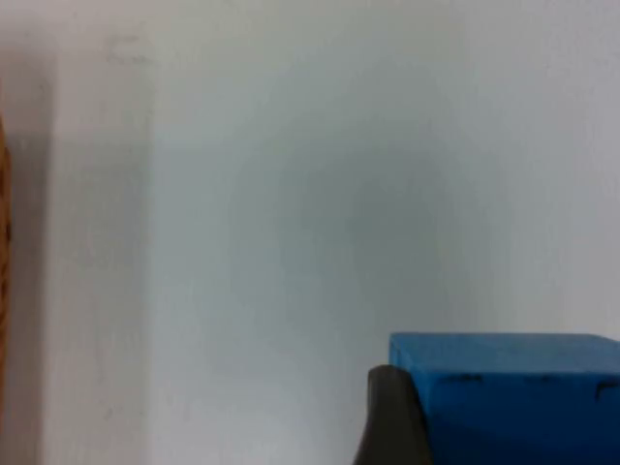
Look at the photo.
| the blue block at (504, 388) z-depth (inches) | 3.9 |
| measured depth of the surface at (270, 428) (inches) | 11.4 |
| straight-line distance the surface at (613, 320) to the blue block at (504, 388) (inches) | 9.3 |
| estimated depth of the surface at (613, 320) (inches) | 11.8 |
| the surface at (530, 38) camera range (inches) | 13.0 |
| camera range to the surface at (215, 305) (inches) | 11.9 |
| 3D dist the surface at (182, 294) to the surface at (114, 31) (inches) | 6.0 |
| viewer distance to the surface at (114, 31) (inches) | 13.0 |
